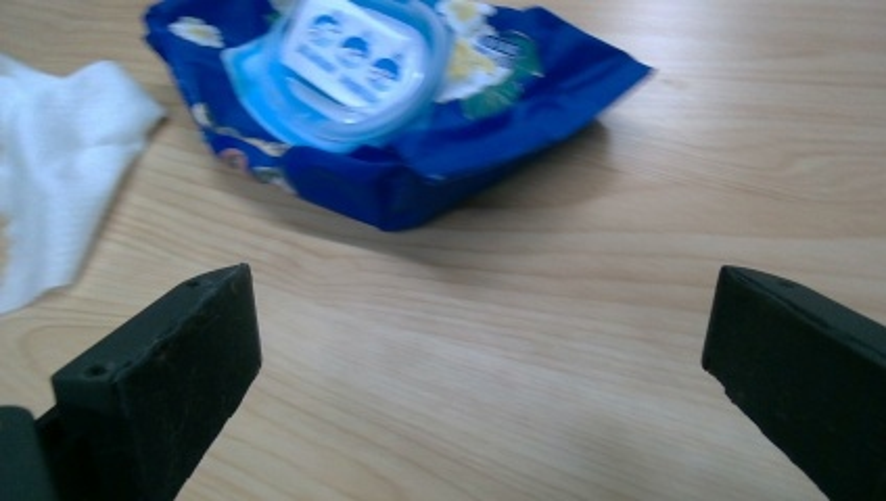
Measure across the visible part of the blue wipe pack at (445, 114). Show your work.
Actual size ≈ 17.4 cm
Edges: (193, 114), (598, 114)
Apparent size = 598 - 193 = 405 px
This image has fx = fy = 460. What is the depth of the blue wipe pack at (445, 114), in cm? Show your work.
Distance = focal length · actual size / apparent size = 460 · 17.4 / 405 = 19.8 cm
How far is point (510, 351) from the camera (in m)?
0.143
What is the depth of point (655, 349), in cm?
13.8
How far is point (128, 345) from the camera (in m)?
0.059
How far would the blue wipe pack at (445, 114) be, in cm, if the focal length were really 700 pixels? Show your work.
Distance = focal length · actual size / apparent size = 700 · 17.4 / 405 = 30.1 cm
